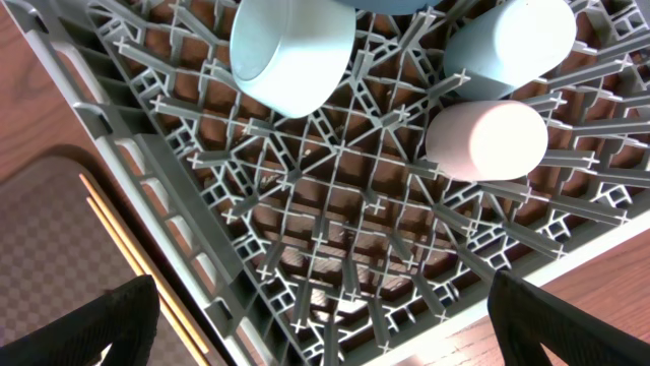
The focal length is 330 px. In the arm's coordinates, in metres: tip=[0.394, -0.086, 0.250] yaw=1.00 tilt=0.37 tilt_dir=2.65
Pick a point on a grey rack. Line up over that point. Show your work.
Grey rack: at (335, 203)
Going straight down, the gripper lands at: (331, 201)
Offset right in the image ≈ 0.005 m
Offset up in the image ≈ -0.003 m
Image right, in the arm's axes = (cos(yaw), sin(yaw)) = (cos(1.00), sin(1.00)) = (0.540, 0.841)
Image up, in the arm's axes = (-sin(yaw), cos(yaw)) = (-0.841, 0.540)
Move = offset right · image right + offset up · image up = 0.005 · (0.540, 0.841) + (-0.003) · (-0.841, 0.540) = (0.005, 0.003) m
New position = tip + move = (0.394, -0.086) + (0.005, 0.003) = (0.399, -0.083) m
Length of the move = √(0.005² + 0.003²) = 0.006 m
Lined up before moving (within 0.02 m)? 0.006 < 0.02, so yes
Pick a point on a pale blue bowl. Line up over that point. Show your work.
Pale blue bowl: at (289, 51)
Going straight down, the gripper lands at: (331, 201)
Offset right in the image ≈ -0.028 m
Offset up in the image ≈ 0.118 m
Image right, in the arm's axes = (cos(yaw), sin(yaw)) = (cos(1.00), sin(1.00)) = (0.540, 0.841)
Image up, in the arm's axes = (-sin(yaw), cos(yaw)) = (-0.841, 0.540)
Move = offset right · image right + offset up · image up = -0.028 · (0.540, 0.841) + 0.118 · (-0.841, 0.540) = (-0.114, 0.040) m
New position = tip + move = (0.394, -0.086) + (-0.114, 0.040) = (0.280, -0.046) m
Length of the move = √((-0.114)² + 0.040²) = 0.121 m
Lined up before moving (within 0.02 m)? 0.121 ≥ 0.02, so no
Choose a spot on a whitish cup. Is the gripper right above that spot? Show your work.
Whitish cup: at (488, 137)
Going straight down, the gripper lands at: (331, 201)
Offset right in the image ≈ 0.115 m
Offset up in the image ≈ 0.060 m
Image right, in the arm's axes = (cos(yaw), sin(yaw)) = (cos(1.00), sin(1.00)) = (0.540, 0.841)
Image up, in the arm's axes = (-sin(yaw), cos(yaw)) = (-0.841, 0.540)
Move = offset right · image right + offset up · image up = 0.115 · (0.540, 0.841) + 0.060 · (-0.841, 0.540) = (0.012, 0.129) m
New position = tip + move = (0.394, -0.086) + (0.012, 0.129) = (0.406, 0.043) m
Length of the move = √(0.012² + 0.129²) = 0.130 m
Lined up (within 0.02 m)? 0.130 ≥ 0.02, so no
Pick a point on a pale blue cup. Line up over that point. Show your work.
Pale blue cup: at (508, 41)
Going straight down, the gripper lands at: (331, 201)
Offset right in the image ≈ 0.127 m
Offset up in the image ≈ 0.128 m
Image right, in the arm's axes = (cos(yaw), sin(yaw)) = (cos(1.00), sin(1.00)) = (0.540, 0.841)
Image up, in the arm's axes = (-sin(yaw), cos(yaw)) = (-0.841, 0.540)
Move = offset right · image right + offset up · image up = 0.127 · (0.540, 0.841) + 0.128 · (-0.841, 0.540) = (-0.039, 0.176) m
New position = tip + move = (0.394, -0.086) + (-0.039, 0.176) = (0.355, 0.090) m
Length of the move = √((-0.039)² + 0.176²) = 0.180 m
Lined up before moving (within 0.02 m)? 0.180 ≥ 0.02, so no
